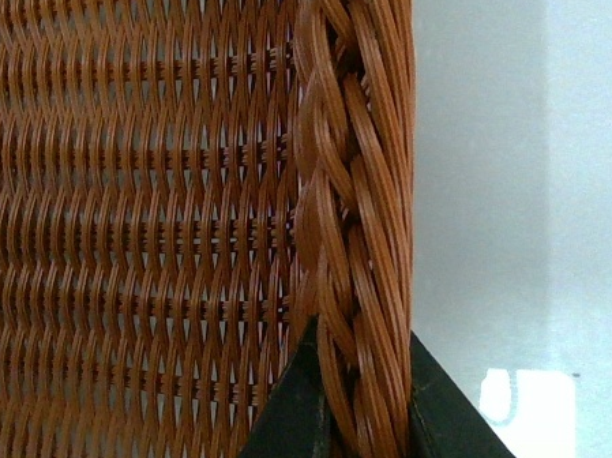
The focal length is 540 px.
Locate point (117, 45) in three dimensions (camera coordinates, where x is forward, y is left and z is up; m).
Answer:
(0.159, 0.056, 0.054)

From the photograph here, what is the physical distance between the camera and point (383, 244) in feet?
0.25

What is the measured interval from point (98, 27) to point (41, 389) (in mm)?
109

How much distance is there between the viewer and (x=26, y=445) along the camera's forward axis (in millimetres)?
163

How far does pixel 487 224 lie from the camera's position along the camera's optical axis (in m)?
0.16

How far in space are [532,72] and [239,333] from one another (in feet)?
0.36

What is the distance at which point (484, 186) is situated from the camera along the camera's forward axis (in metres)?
0.16

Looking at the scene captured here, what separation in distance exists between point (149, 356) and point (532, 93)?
133mm

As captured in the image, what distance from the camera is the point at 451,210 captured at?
158mm

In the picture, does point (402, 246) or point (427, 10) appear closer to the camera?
point (402, 246)

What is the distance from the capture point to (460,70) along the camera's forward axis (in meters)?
0.16

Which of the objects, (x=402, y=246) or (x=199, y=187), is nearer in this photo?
(x=402, y=246)

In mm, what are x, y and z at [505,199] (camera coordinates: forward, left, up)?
(156, -58, 8)

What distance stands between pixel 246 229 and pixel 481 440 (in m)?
0.09

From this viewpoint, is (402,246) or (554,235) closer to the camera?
(402,246)

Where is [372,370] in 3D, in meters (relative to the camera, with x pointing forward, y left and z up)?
(0.074, -0.009, -0.019)

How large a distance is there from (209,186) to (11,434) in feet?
0.32

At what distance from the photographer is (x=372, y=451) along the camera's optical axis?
0.239ft

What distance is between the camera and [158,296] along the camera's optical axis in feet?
0.51

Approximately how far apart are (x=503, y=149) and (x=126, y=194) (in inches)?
4.35

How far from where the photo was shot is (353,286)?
0.260 feet
